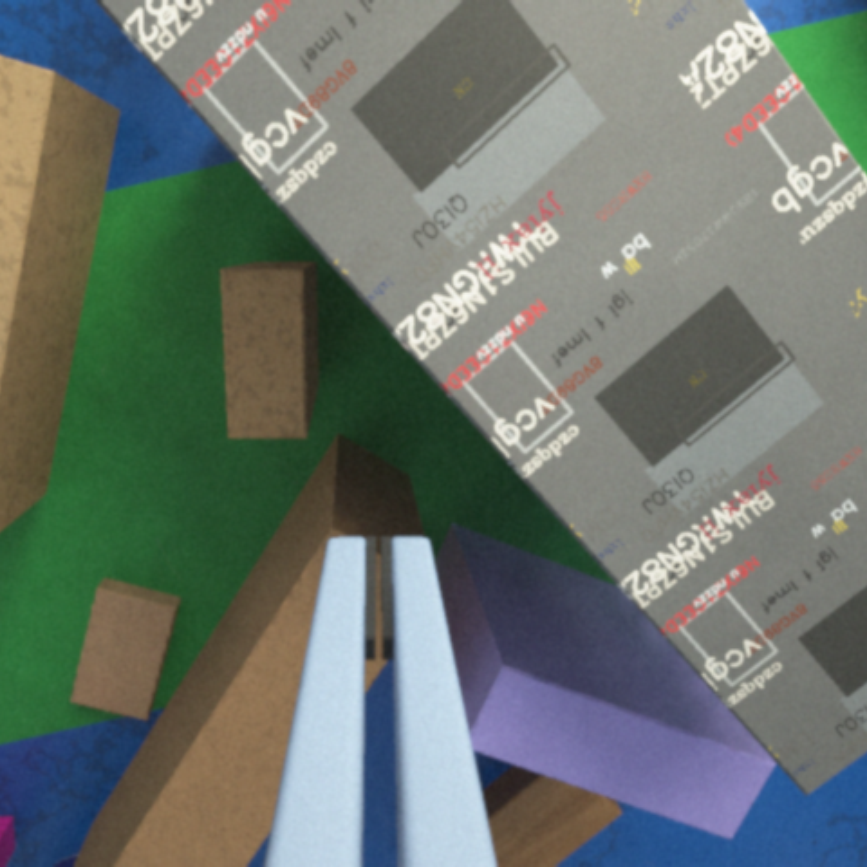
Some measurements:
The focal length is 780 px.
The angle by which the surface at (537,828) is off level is 0°.
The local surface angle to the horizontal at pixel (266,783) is 0°.
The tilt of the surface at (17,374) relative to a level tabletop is 90°.
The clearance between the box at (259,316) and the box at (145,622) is 9.9 centimetres.
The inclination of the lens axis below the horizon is 75°.
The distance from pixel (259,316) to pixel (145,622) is 16.6 centimetres.
